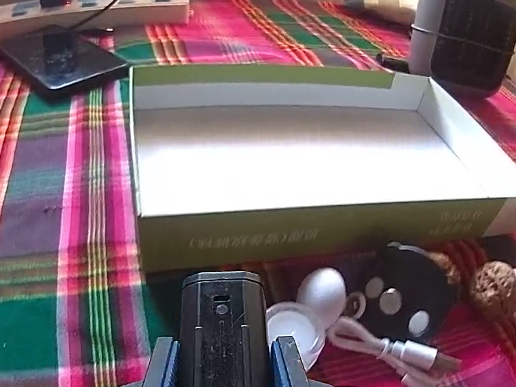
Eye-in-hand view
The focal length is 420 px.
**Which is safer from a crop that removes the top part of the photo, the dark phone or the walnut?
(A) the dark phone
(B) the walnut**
B

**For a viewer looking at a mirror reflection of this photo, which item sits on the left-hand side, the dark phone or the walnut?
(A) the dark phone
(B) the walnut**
B

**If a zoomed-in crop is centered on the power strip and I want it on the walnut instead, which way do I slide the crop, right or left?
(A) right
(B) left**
A

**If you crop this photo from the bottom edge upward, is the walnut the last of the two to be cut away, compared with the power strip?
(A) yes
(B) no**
B

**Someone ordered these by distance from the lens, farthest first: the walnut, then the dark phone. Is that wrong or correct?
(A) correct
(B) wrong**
B

